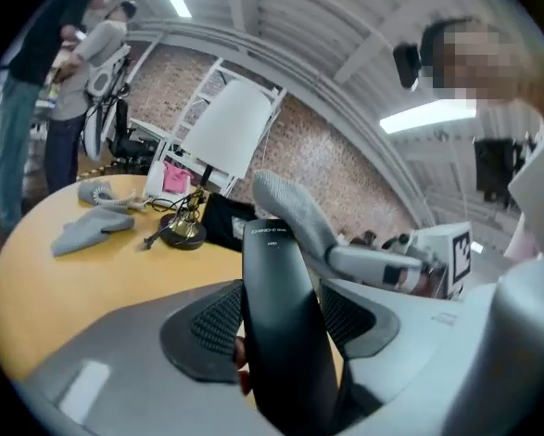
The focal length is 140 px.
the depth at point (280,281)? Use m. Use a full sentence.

Seen from the camera, point (280,281) lies at a depth of 0.09 m.

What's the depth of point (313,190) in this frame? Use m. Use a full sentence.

Point (313,190) has a depth from the camera of 2.39 m.

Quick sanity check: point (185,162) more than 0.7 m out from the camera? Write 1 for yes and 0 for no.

1

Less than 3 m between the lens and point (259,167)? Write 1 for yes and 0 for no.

1

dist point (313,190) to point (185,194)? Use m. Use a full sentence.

The segment joining point (313,190) and point (185,194) has a length of 2.24 m.

